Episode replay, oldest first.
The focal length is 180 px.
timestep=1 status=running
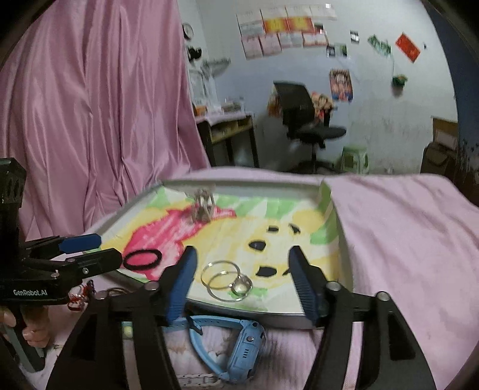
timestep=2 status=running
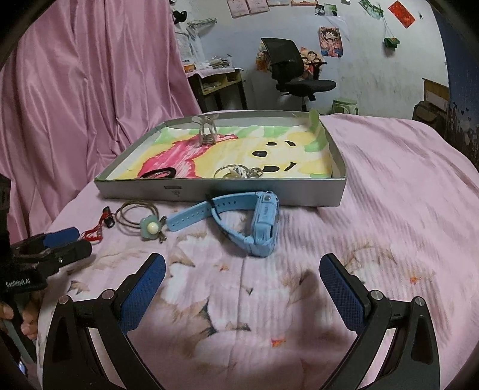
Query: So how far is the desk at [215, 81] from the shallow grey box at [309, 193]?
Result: From the desk at [215, 81] to the shallow grey box at [309, 193] it is 139.3 cm.
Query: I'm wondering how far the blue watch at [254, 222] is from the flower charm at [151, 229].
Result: The straight-line distance between the flower charm at [151, 229] and the blue watch at [254, 222] is 10.1 cm.
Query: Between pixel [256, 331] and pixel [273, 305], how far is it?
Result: The segment joining pixel [273, 305] and pixel [256, 331] has a length of 2.1 cm.
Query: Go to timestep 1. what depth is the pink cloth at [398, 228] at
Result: Along the camera's viewing axis, the pink cloth at [398, 228] is 20.4 cm out.
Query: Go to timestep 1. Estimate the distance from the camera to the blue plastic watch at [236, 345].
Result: The z-distance from the camera to the blue plastic watch at [236, 345] is 10.3 cm.
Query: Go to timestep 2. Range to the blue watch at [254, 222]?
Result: From the look of it, the blue watch at [254, 222] is 14.1 cm from the camera.
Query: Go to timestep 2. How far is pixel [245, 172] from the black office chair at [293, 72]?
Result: The segment joining pixel [245, 172] and the black office chair at [293, 72] has a length of 170.1 cm.
